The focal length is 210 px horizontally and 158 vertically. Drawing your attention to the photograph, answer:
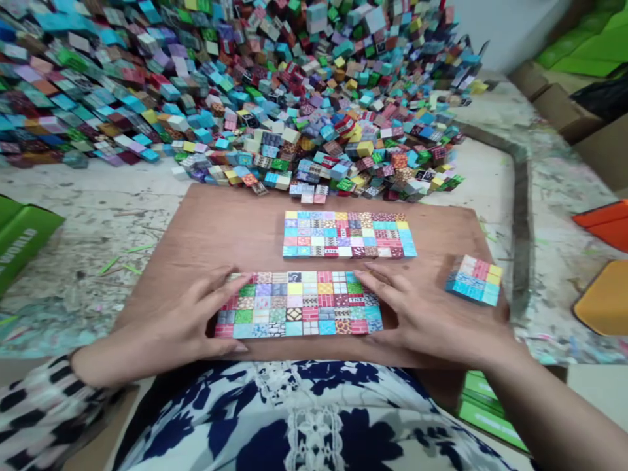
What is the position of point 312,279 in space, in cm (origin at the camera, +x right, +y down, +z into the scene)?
(-0.3, 8.0, 28.2)

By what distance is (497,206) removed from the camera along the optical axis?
1.396 feet

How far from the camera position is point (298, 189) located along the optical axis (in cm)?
35.1

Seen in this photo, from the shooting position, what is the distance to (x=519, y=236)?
14.66 inches

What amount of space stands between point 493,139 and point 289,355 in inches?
28.97

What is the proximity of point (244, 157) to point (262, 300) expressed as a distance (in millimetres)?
270

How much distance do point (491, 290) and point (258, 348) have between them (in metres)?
0.335

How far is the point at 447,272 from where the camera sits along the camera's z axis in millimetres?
328

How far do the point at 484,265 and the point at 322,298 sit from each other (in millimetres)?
260

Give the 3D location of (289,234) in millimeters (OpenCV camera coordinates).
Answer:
(-37, -3, 316)

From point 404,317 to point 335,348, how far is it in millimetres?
104

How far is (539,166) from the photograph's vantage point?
51.3 centimetres

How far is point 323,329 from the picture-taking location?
0.825 ft

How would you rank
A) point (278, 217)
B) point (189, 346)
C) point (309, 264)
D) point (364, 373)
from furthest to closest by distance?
point (278, 217) > point (309, 264) > point (364, 373) > point (189, 346)

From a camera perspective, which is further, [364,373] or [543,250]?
[543,250]

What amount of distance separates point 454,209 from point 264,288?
1.279 ft

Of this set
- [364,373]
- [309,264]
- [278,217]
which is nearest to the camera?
[364,373]

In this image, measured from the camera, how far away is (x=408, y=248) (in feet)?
1.062

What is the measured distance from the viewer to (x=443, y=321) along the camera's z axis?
0.670 ft

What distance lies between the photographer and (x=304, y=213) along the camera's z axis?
33.8 cm

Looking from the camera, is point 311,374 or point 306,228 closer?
point 311,374

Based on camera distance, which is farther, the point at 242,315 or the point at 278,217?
the point at 278,217

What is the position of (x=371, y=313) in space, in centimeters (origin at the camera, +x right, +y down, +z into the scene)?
(7.4, 13.4, 26.6)
